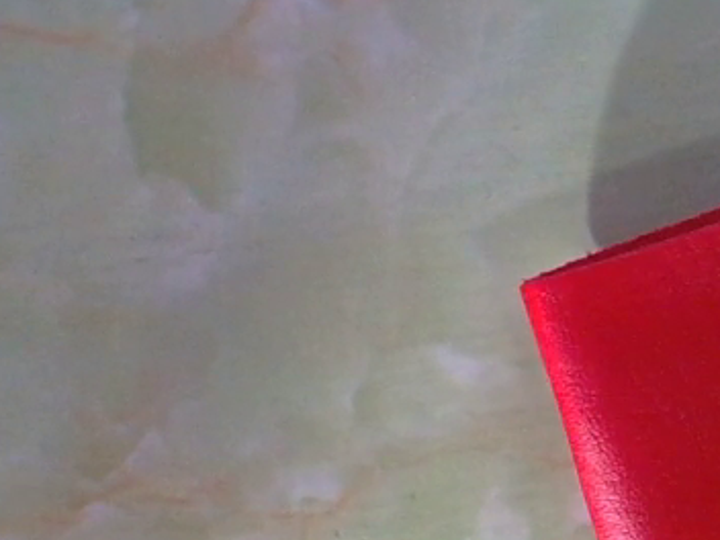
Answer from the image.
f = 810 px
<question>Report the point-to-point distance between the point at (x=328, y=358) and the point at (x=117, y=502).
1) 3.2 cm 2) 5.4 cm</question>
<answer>1)</answer>
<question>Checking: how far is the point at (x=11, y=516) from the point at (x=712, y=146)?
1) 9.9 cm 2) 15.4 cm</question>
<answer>1)</answer>
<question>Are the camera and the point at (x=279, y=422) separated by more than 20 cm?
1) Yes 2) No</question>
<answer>2)</answer>
